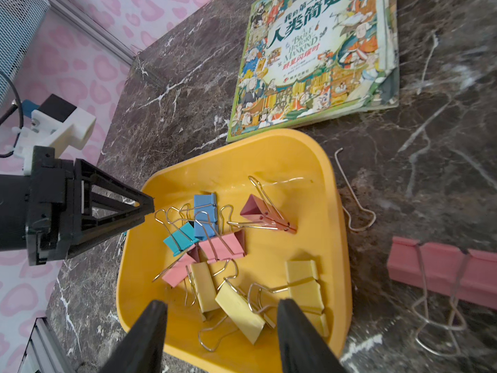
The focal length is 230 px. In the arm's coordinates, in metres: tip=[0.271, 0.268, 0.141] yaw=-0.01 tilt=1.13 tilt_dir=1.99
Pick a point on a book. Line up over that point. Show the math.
Book: pixel (319, 69)
Where the gripper would land: (328, 317)
Error right in the image: about 0.040 m (as if seen from straight overhead; perspective puts the point's pixel left of the landing spot)
Error up in the image: about 0.213 m
Image right, in the arm's axes = (cos(yaw), sin(yaw)) = (cos(-0.01), sin(-0.01)) = (1.000, -0.010)
Image up, in the arm's axes = (-sin(yaw), cos(yaw)) = (0.010, 1.000)
Move = error right * image right + error up * image up = 0.040 * (1.000, -0.010) + 0.213 * (0.010, 1.000) = (0.042, 0.213) m
Target = tip + move = (0.271, 0.268) + (0.042, 0.213) = (0.313, 0.481) m
Distance to move = sqrt(0.042^2 + 0.213^2) = 0.217 m
Lined up to begin with (within 0.02 m)? 0.217 >= 0.02, so no
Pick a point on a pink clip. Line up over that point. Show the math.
Pink clip: pixel (235, 238)
Where the gripper would land: (328, 317)
Error right in the image: about -0.074 m
Error up in the image: about 0.066 m
Image right, in the arm's axes = (cos(yaw), sin(yaw)) = (cos(-0.01), sin(-0.01)) = (1.000, -0.010)
Image up, in the arm's axes = (-sin(yaw), cos(yaw)) = (0.010, 1.000)
Move = error right * image right + error up * image up = -0.074 * (1.000, -0.010) + 0.066 * (0.010, 1.000) = (-0.073, 0.067) m
Target = tip + move = (0.271, 0.268) + (-0.073, 0.067) = (0.198, 0.335) m
Distance to move = sqrt((-0.073)^2 + 0.067^2) = 0.099 m
Lined up to begin with (within 0.02 m)? 0.099 >= 0.02, so no
